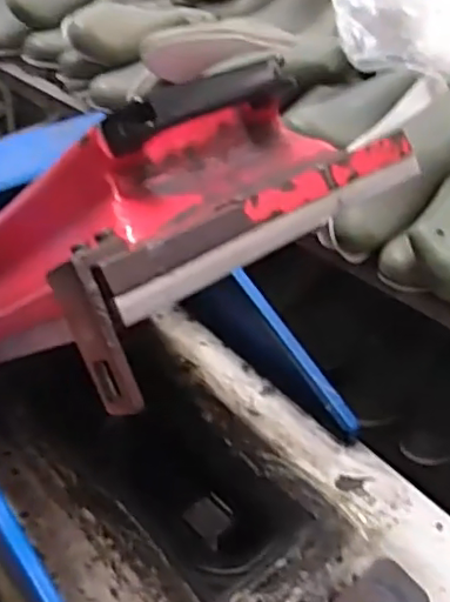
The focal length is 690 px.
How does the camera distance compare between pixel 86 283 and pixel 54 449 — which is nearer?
pixel 86 283

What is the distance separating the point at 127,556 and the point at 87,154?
1.409 ft

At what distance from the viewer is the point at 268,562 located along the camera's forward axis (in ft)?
2.337

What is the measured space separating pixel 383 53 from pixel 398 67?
39 mm

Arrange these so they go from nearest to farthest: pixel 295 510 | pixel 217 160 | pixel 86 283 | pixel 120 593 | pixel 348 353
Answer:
pixel 86 283
pixel 217 160
pixel 120 593
pixel 295 510
pixel 348 353

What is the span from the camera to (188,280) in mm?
424

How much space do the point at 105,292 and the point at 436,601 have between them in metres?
0.509

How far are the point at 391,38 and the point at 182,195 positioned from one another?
1.683 ft

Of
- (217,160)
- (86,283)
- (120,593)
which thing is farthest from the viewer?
(120,593)

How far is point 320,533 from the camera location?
0.750 m

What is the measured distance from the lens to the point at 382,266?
2.459 feet

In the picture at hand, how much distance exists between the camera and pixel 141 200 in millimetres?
469

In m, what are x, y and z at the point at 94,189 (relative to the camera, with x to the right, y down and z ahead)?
(-0.090, -0.077, 0.480)

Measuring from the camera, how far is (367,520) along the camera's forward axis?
76.4cm

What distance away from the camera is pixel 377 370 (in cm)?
106.7

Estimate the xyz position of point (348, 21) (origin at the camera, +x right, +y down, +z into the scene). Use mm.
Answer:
(163, -368, 901)

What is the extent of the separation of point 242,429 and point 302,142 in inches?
16.21

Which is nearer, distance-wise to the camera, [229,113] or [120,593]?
[229,113]

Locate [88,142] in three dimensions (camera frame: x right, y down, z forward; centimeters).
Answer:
(-9.3, -10.8, 47.0)

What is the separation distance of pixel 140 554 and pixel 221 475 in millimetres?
136

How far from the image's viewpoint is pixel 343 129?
791 millimetres

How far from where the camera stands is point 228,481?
2.632 ft

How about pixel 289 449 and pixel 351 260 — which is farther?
pixel 289 449
